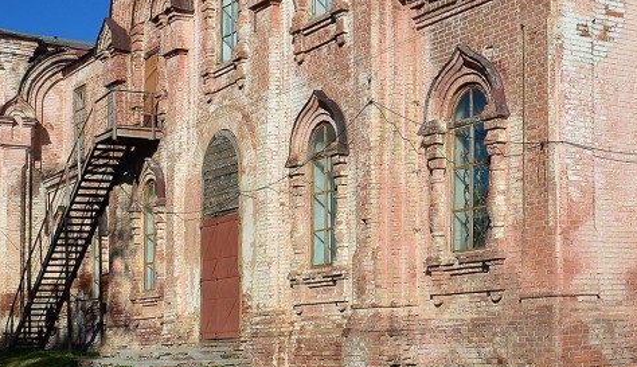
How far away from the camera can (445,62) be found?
58.3ft

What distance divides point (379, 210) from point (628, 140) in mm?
3972

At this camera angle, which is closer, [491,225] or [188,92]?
[491,225]

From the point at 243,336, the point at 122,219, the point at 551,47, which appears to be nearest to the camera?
the point at 551,47

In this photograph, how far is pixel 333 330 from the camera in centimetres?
1953

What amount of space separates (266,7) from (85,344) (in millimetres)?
11535

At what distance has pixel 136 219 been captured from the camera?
27.4m

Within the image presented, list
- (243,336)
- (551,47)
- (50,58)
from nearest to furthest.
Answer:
(551,47) → (243,336) → (50,58)

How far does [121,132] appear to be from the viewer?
26.3 m

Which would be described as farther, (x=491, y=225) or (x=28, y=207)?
(x=28, y=207)

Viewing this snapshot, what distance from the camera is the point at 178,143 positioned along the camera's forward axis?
83.6ft

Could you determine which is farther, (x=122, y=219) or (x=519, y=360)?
(x=122, y=219)

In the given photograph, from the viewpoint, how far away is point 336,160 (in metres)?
19.4

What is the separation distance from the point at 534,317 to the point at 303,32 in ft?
24.6

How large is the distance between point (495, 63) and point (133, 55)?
12.8 meters

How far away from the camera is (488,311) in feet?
53.9

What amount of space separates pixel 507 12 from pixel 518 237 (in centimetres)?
310

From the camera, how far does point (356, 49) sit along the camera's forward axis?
1901cm

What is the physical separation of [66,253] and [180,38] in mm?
7337

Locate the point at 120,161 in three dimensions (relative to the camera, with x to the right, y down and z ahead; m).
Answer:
(-4.46, -0.51, 27.99)

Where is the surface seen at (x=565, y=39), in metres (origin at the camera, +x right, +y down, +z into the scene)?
(3.20, -1.86, 15.55)

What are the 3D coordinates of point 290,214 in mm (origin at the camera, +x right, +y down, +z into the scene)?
(-458, 516, 20884)

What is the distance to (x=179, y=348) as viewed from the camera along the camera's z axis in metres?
24.5
